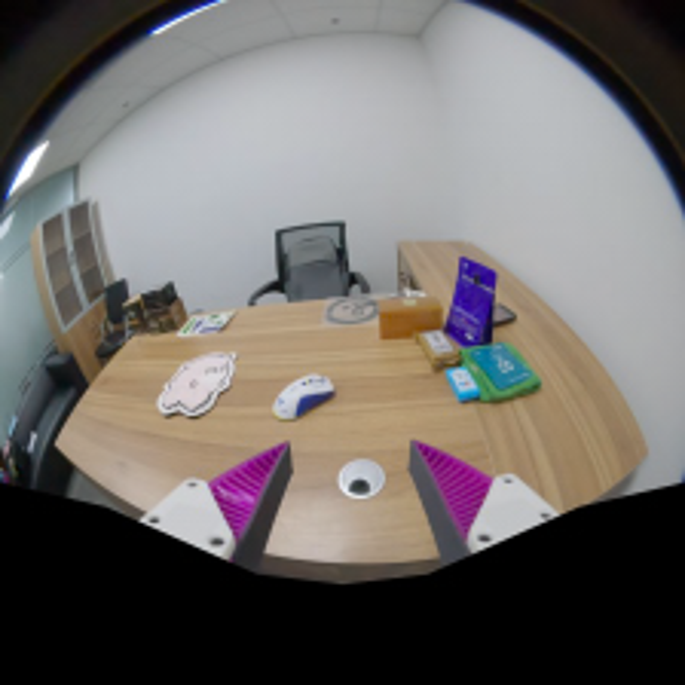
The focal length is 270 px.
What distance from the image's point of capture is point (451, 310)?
23.78 inches

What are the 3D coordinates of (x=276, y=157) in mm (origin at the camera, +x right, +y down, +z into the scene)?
(-454, -1265, 1471)

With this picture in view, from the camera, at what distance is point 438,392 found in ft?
1.547

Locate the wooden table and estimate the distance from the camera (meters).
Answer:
(368,414), 0.452 meters

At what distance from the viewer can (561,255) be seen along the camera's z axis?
1.978 feet

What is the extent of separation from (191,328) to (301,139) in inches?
57.32

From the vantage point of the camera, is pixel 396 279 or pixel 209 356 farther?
pixel 396 279

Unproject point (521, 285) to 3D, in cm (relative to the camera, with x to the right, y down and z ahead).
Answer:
(68.7, -21.6, 84.6)

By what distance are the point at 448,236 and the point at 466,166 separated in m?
0.572

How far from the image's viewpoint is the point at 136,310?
0.800 meters

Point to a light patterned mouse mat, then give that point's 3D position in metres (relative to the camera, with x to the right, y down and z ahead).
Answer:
(203,380), at (-0.333, 0.092, 0.573)

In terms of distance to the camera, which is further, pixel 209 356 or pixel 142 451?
pixel 209 356

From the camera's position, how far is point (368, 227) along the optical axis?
1714 mm

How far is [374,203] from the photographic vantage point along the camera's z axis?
5.317ft

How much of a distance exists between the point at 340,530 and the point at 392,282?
1801mm

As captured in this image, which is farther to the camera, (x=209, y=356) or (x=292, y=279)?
(x=292, y=279)

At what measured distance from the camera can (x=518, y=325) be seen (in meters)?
0.627

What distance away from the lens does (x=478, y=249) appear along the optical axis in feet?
4.175

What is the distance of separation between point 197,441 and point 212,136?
6.814 feet
